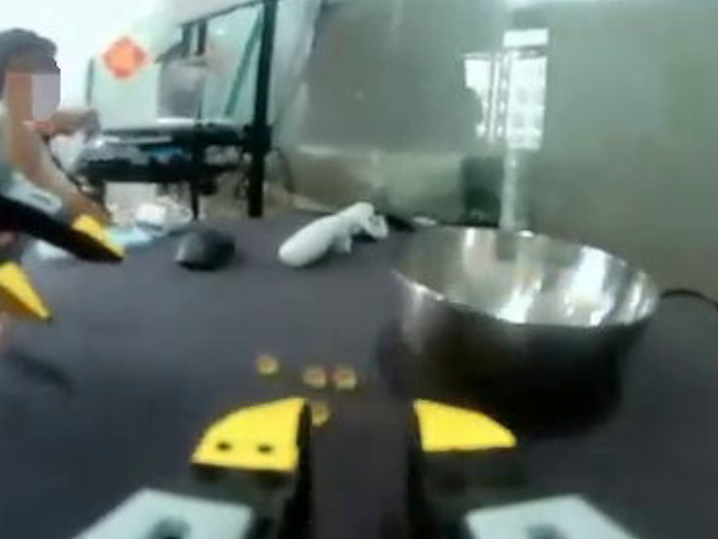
Who is nearer to the camera, the spot at (332, 45) or the spot at (164, 243)?
Answer:
the spot at (164, 243)
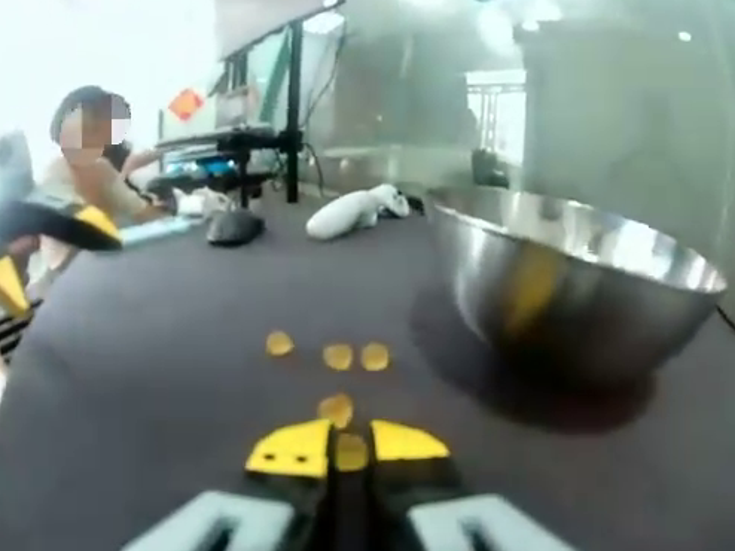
Who is nearer to the camera, the spot at (576, 239) or the spot at (200, 431)?
Answer:
the spot at (200, 431)
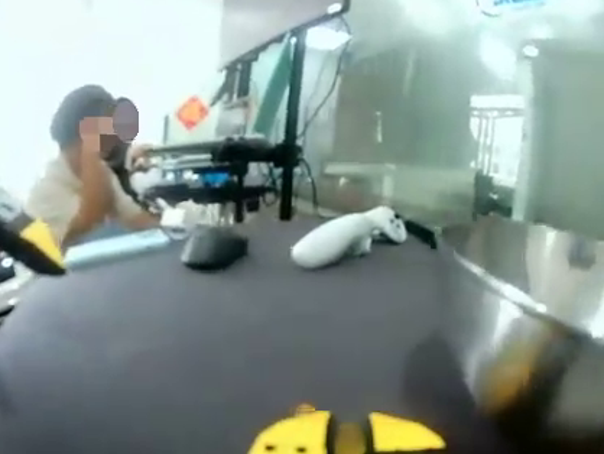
Who is nearer to the camera, the spot at (292, 83) or the spot at (130, 313)?
Answer:
the spot at (130, 313)
